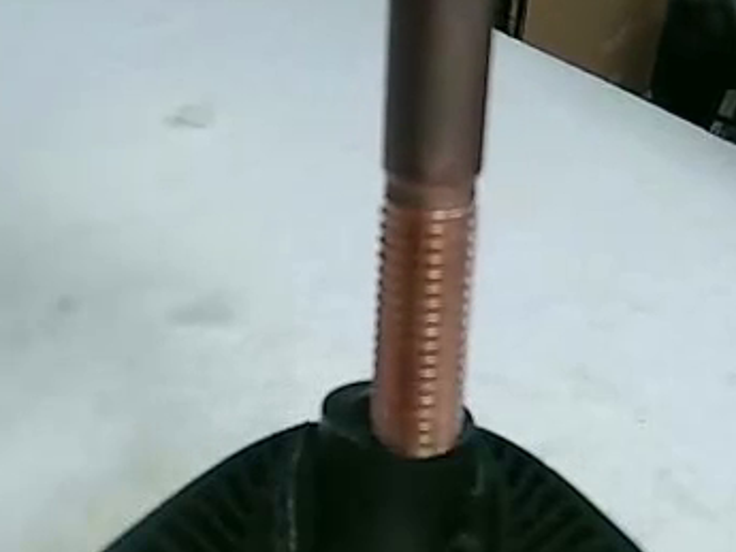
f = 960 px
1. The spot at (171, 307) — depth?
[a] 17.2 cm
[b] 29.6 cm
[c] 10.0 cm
b
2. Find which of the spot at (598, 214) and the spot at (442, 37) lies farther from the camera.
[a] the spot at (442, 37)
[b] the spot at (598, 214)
b
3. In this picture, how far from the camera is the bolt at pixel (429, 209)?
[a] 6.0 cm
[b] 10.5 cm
b
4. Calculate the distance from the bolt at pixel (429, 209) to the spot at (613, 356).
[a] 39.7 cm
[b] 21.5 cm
b
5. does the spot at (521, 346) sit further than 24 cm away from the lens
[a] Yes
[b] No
a
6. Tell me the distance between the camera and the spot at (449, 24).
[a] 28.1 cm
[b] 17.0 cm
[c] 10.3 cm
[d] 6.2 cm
c
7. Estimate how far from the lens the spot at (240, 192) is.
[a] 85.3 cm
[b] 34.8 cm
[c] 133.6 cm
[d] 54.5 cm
b
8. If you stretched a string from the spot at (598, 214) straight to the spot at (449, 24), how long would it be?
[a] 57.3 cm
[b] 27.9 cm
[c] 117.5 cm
b
